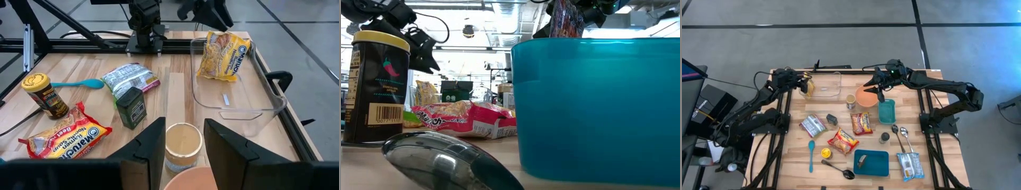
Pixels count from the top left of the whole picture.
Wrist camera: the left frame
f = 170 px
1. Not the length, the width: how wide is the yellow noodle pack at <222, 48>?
about 0.104 m
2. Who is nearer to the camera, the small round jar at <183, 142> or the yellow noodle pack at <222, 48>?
the small round jar
